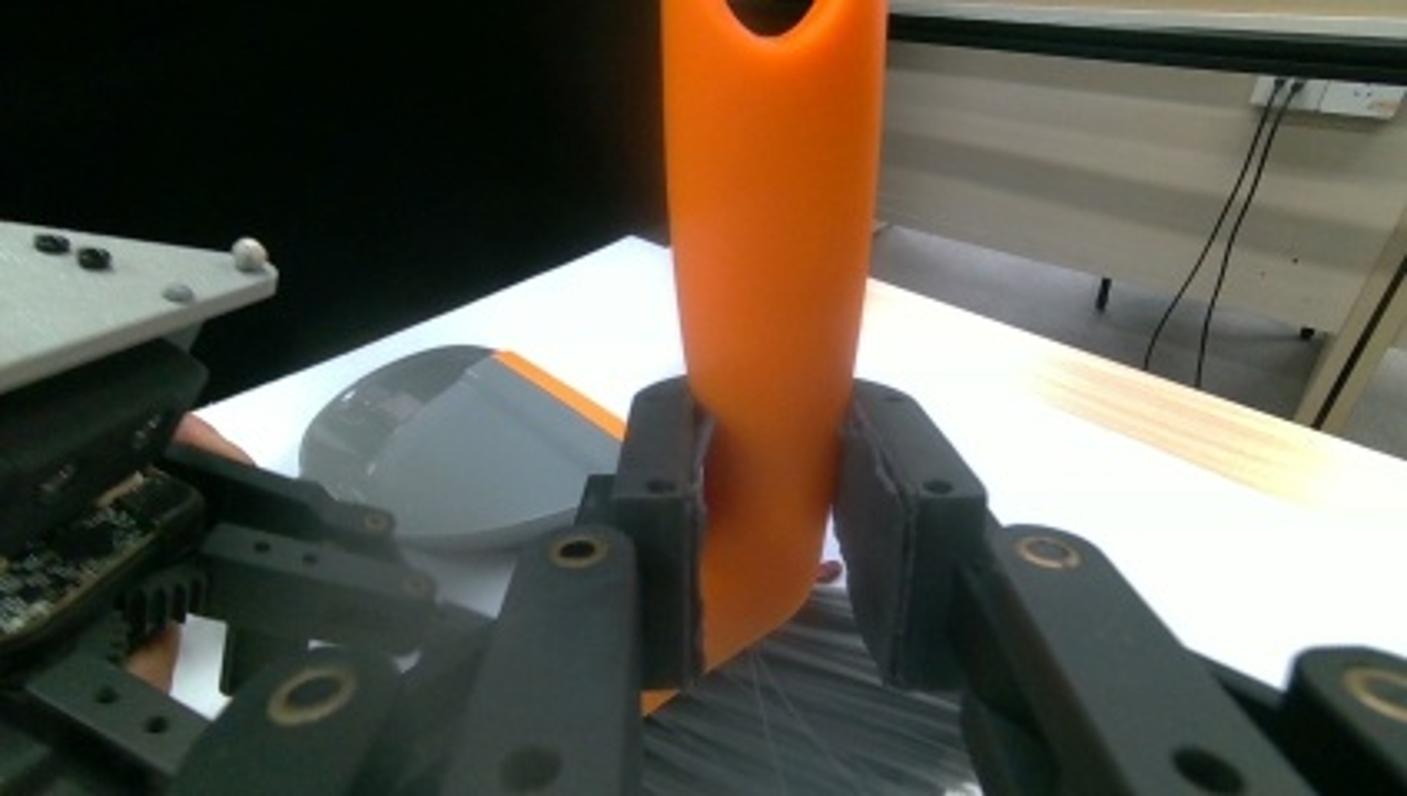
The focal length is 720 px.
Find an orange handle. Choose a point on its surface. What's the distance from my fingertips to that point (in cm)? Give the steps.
Where the fingertips would meet: at (759, 438), depth ≈ 11.2 cm
Orange handle: at (768, 97), depth ≈ 7.5 cm
Forward = object depth - fingertip depth = 7.5 - 11.2 = -3.7 cm
Right of the fingertips ≈ -0.2 cm
Down from the fingertips ≈ -3.8 cm
Total distance = √(forward² + right² + down²) = √((-3.7)² + (-0.2)² + (-3.8)²) = 5.3 cm
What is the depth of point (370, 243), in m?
0.804
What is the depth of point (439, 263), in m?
0.868
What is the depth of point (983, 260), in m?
1.969
